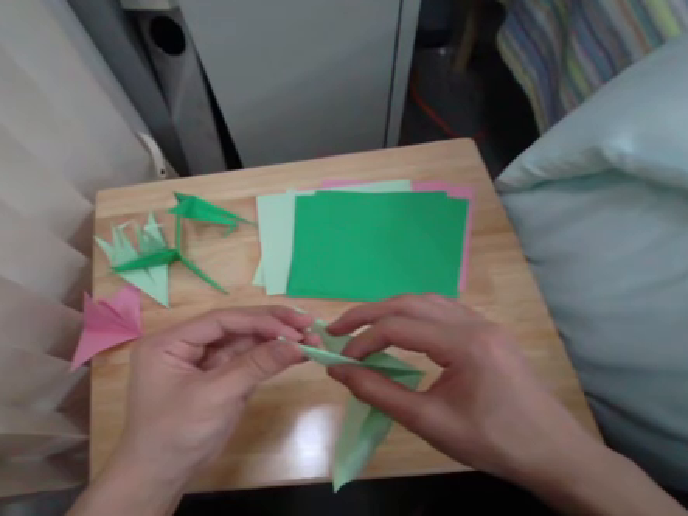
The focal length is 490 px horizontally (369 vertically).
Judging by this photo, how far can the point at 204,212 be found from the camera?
467mm

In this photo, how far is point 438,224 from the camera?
1.588 feet

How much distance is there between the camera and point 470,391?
21.6 cm

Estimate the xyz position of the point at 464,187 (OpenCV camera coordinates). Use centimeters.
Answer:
(11.1, -8.6, 50.8)

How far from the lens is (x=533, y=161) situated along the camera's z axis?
18.48 inches

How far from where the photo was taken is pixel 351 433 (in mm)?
242

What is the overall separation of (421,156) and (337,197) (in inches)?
4.01

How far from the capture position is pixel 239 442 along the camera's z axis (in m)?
0.353

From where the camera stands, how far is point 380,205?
50.0 cm

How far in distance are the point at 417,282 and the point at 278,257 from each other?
5.16 inches

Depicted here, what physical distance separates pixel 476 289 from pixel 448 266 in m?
0.037

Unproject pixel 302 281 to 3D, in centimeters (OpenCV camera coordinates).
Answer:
(-3.9, 2.9, 45.1)

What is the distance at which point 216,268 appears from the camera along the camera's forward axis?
46.3 centimetres

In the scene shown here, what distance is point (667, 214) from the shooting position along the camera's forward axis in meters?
0.415

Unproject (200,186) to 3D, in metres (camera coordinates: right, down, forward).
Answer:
(-0.153, -0.099, 0.523)

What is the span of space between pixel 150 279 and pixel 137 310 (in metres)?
0.041

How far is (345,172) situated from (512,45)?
1.488ft

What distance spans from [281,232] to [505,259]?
0.677ft
